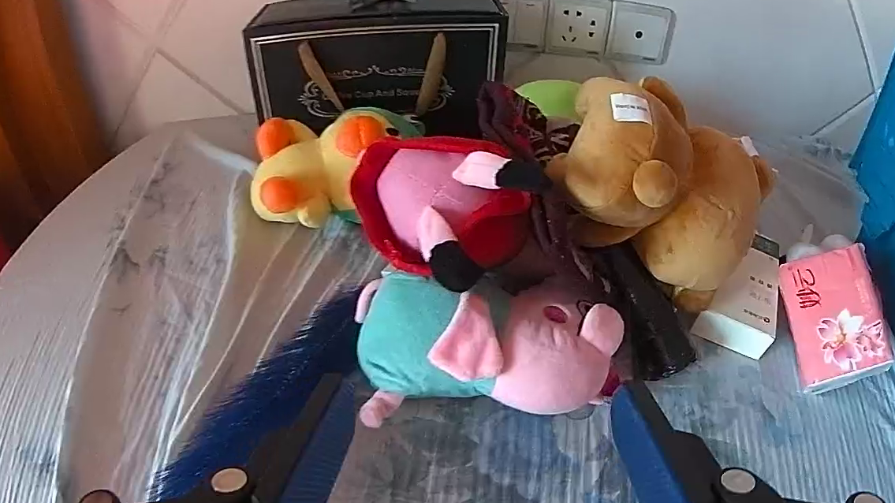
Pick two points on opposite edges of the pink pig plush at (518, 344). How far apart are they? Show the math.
Physical size ≈ 17.2 cm
Edges: (358, 350), (621, 341)
Apparent size = √((621 − 358)² + (350 − 341)²) = 263 px
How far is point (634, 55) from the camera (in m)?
0.584
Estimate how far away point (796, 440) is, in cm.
32.3
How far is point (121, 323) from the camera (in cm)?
36.1
